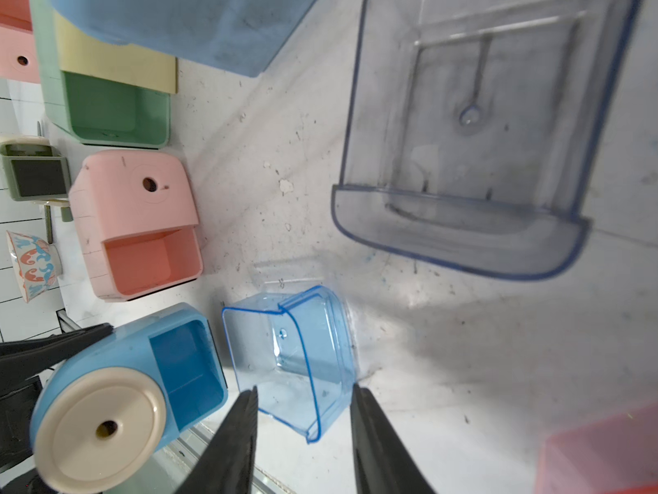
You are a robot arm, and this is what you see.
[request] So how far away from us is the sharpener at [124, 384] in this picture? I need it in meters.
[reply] 0.124 meters
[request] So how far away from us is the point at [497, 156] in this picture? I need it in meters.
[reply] 0.086 meters
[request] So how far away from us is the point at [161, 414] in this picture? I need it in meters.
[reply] 0.135 meters
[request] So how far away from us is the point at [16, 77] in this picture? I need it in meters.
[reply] 0.259 meters
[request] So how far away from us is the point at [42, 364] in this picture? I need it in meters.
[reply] 0.126 meters
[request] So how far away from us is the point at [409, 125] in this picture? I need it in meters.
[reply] 0.097 meters
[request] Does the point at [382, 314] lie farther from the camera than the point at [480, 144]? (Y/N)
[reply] Y
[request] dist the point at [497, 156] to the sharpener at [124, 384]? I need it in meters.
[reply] 0.175 meters
